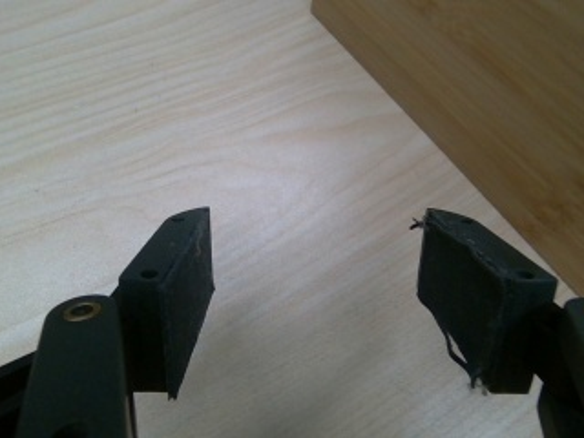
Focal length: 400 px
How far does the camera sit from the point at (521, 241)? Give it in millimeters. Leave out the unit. 135
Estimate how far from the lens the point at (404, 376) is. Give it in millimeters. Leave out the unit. 111
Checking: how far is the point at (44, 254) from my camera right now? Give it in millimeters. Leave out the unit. 122
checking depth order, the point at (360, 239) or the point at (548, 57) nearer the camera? point at (548, 57)
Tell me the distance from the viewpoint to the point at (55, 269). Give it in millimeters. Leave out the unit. 120
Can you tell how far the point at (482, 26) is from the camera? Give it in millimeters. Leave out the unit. 117
